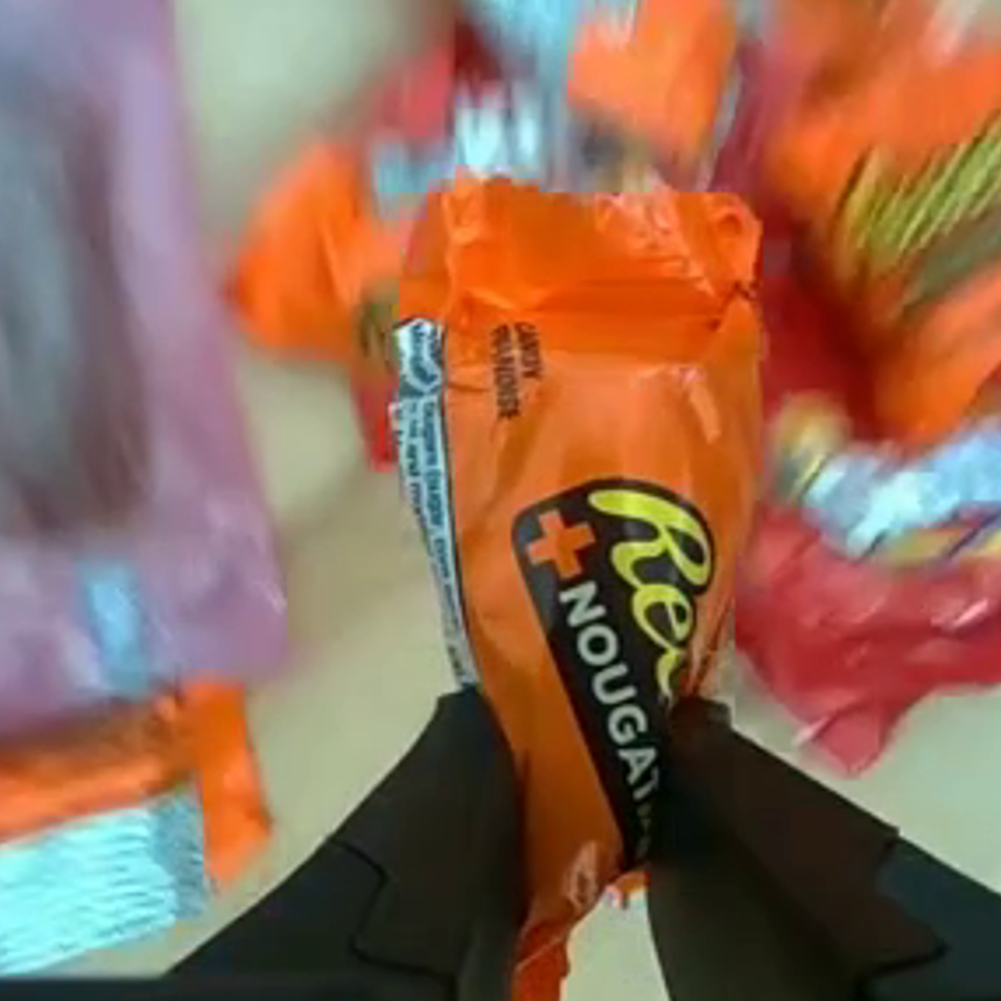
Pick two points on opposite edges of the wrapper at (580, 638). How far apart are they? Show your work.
Physical size ≈ 5.9 cm
Edge pixels: (574, 196), (585, 913)
Size in the image = √((585 − 574)² + (913 − 196)²) = 717 px
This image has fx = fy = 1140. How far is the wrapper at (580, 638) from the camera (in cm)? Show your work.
Depth = focal length × physical size / size in the image = 1140 × 5.9 / 717 = 9.4 cm
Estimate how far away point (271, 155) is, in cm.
17.4
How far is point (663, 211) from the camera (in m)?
0.10
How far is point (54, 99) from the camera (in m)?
0.16
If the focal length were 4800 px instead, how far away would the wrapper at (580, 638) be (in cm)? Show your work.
Depth = focal length × physical size / size in the image = 4800 × 5.9 / 717 = 39.5 cm
